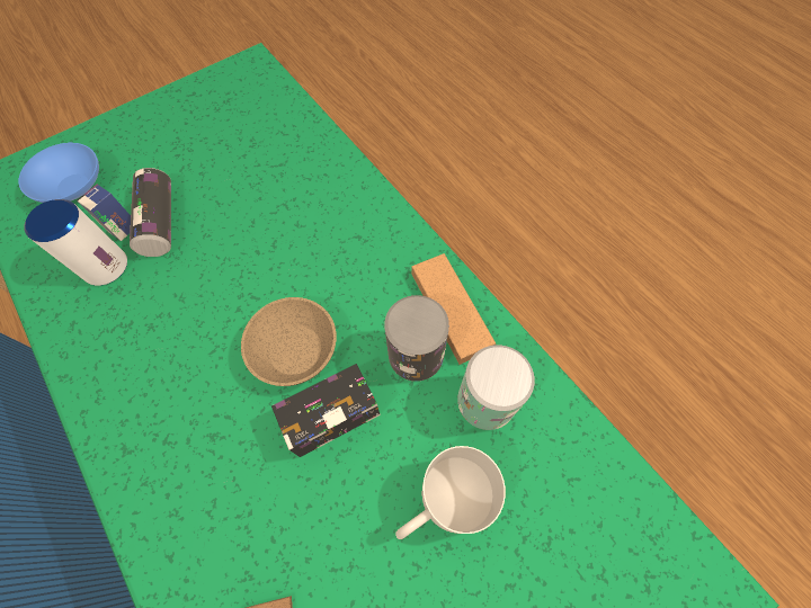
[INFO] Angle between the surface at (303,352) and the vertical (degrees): 90°
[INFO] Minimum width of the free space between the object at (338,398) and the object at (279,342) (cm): 1.6cm
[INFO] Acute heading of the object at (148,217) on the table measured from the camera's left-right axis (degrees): 78°
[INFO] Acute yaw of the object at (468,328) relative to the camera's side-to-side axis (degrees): 66°
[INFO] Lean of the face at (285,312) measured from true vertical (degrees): 33°
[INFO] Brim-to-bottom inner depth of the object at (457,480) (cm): 7.4cm
